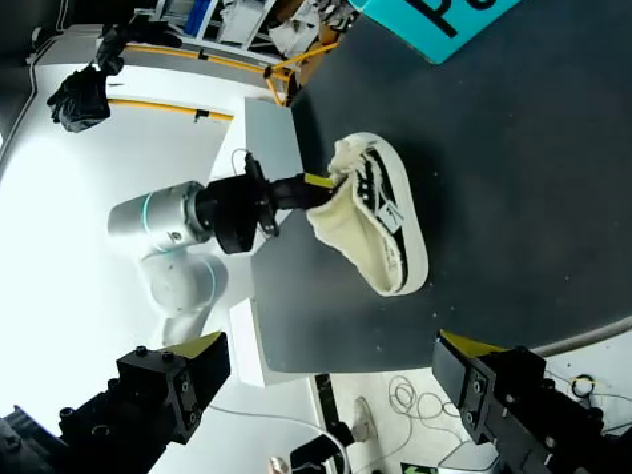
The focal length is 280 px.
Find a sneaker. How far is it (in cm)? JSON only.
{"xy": [377, 199], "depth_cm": 35.2}
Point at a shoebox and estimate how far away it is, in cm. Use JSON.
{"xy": [447, 9], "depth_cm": 24.2}
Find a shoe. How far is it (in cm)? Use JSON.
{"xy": [362, 429], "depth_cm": 141.9}
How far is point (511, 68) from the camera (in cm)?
24.7
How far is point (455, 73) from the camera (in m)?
0.316
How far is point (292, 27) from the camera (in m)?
1.952
